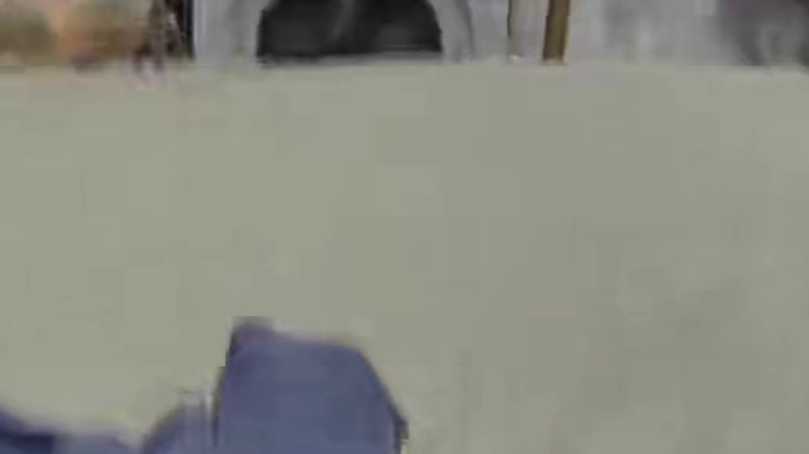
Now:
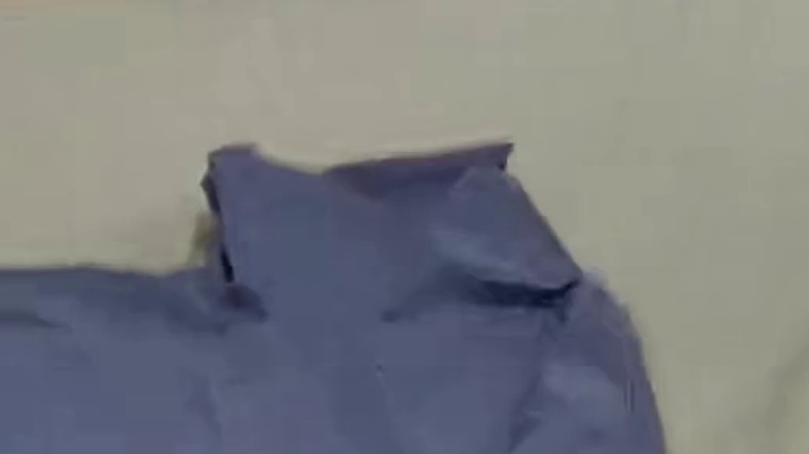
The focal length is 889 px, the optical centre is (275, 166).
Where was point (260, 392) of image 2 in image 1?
[143, 428]
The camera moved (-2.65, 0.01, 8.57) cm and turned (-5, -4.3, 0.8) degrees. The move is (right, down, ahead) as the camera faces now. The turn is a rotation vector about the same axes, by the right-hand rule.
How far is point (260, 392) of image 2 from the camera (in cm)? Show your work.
In image 1: (143, 428)
Lens distortion: too large to triangulate
Depth by eye ≈ 37.2 cm
